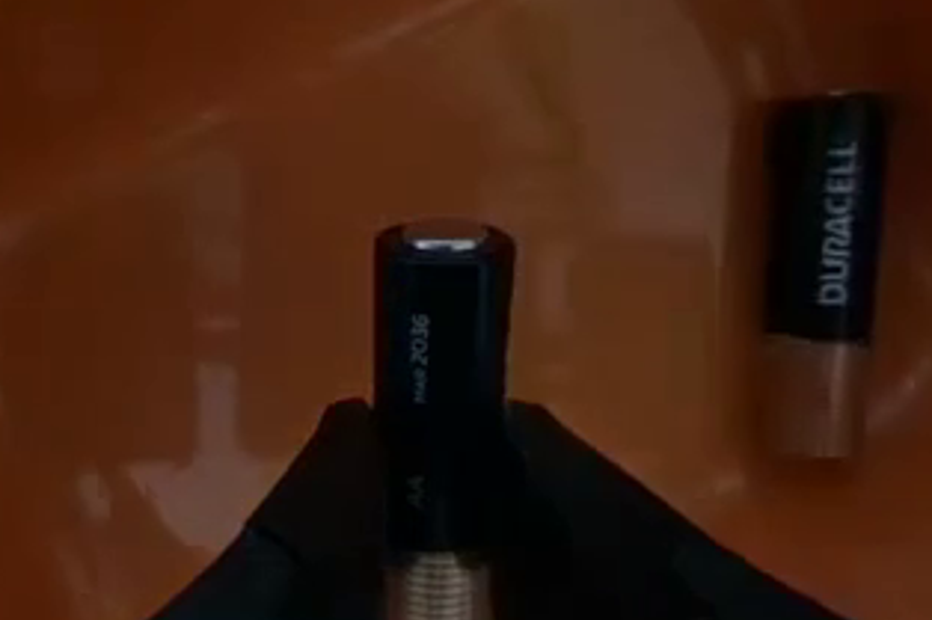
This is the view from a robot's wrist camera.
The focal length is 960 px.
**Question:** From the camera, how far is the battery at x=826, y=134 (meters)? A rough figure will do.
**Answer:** 0.12 meters

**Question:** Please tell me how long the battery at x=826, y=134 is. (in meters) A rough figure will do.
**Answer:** 0.05 meters

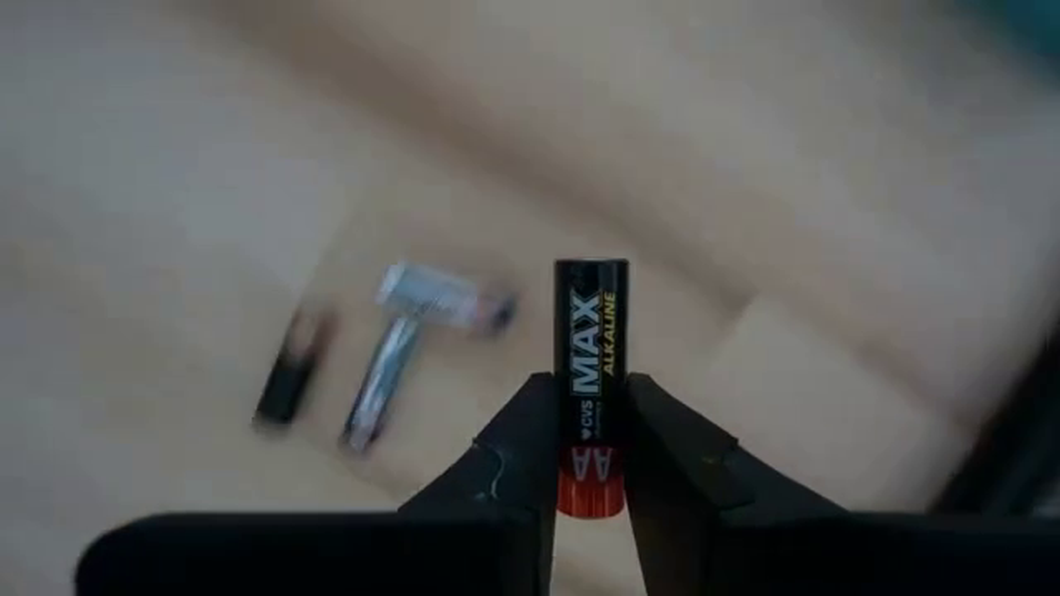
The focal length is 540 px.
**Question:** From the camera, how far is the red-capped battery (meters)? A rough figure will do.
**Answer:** 0.10 meters

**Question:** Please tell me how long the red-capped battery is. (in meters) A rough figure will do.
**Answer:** 0.05 meters

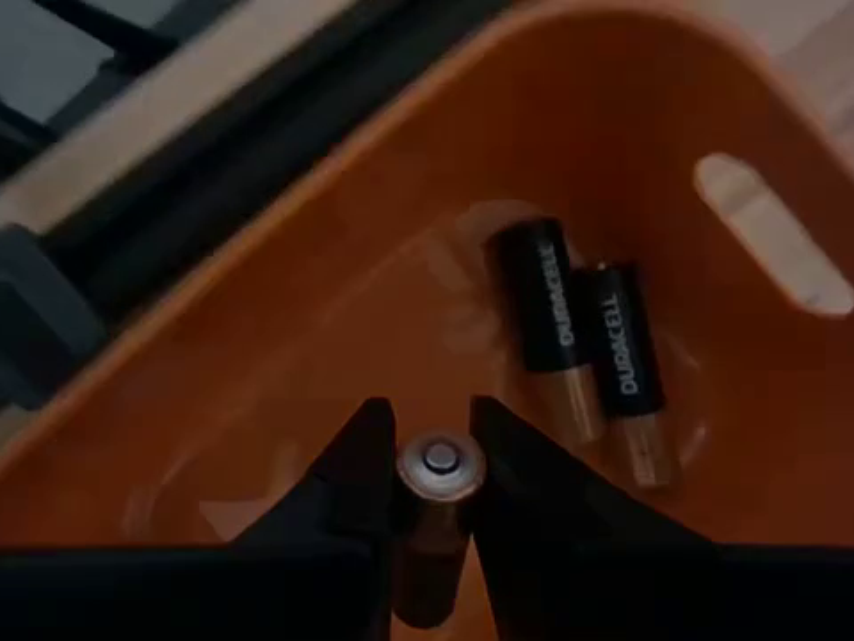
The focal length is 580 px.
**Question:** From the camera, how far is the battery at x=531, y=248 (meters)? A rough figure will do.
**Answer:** 0.12 meters

